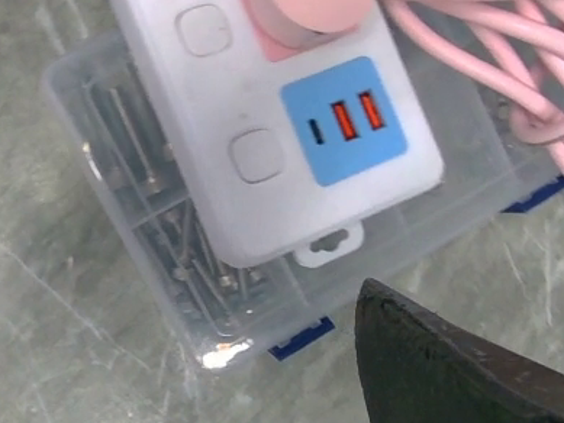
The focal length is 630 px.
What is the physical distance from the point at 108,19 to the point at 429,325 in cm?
20.5

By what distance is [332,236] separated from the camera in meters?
0.226

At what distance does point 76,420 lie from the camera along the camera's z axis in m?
0.265

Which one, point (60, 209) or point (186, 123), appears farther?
point (60, 209)

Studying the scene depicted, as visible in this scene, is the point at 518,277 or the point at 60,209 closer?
the point at 60,209

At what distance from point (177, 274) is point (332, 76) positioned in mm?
108

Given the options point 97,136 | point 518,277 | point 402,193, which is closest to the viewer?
point 402,193

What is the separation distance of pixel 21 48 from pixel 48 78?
0.037m

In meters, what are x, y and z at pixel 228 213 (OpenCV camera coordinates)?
(-0.017, 0.001, 0.192)

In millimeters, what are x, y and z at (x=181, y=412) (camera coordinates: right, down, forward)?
(-45, 91, 278)

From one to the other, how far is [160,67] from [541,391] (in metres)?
0.139

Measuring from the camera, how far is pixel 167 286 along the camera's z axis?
0.839ft

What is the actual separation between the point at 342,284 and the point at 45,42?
169 millimetres

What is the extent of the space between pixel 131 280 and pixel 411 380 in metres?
0.179

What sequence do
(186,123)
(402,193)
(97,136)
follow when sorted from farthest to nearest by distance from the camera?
(97,136) > (402,193) > (186,123)

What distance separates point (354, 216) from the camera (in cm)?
20.7

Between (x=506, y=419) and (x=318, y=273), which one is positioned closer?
(x=506, y=419)

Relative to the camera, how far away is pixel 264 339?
0.283m

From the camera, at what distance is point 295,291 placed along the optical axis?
0.935 feet

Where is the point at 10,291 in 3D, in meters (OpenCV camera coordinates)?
(-0.116, 0.034, 0.254)

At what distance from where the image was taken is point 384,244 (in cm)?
29.8

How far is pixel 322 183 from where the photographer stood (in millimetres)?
202

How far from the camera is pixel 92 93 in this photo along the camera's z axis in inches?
9.50
